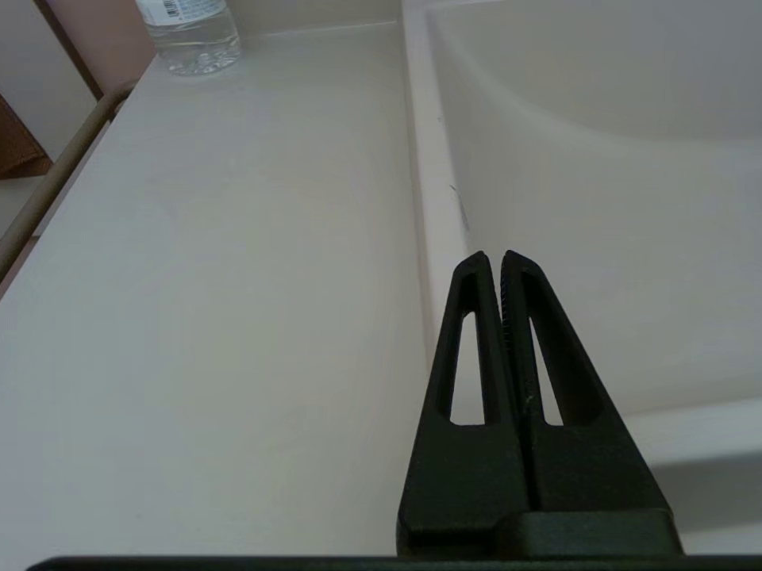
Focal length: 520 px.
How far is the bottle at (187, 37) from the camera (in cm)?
42.9
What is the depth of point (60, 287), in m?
0.33
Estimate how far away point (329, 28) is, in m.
0.53
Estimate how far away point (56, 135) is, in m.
0.58
